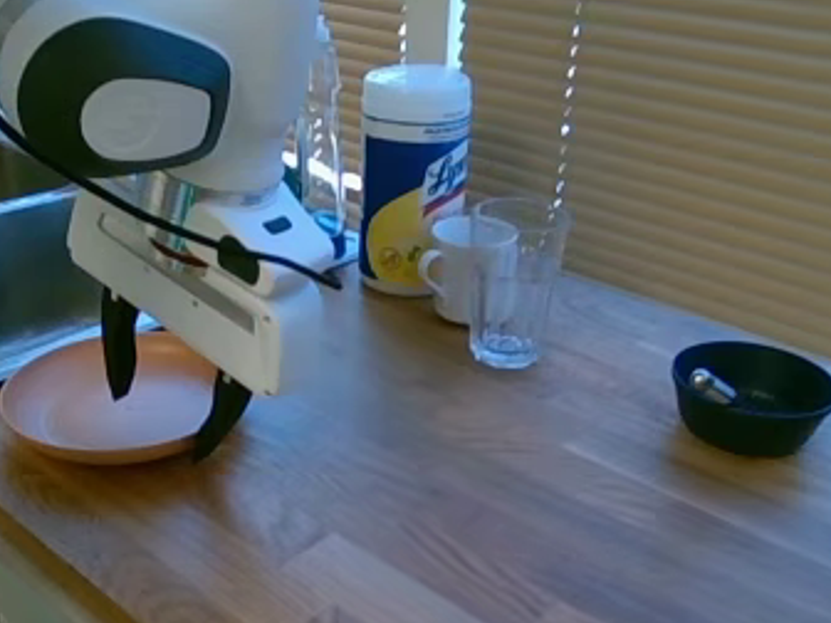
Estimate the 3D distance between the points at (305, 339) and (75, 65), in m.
0.212
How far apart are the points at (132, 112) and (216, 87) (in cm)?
4.6
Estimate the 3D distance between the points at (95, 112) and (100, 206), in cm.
17.9
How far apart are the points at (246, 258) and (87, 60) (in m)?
0.145
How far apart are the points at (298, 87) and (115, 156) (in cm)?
11.6
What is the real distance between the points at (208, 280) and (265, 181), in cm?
7.8
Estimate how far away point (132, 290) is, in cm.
65.6
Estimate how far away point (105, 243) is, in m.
0.655
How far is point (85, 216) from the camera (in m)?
0.656
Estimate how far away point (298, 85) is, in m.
0.539
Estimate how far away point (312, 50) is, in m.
0.537
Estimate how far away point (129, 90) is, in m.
0.470
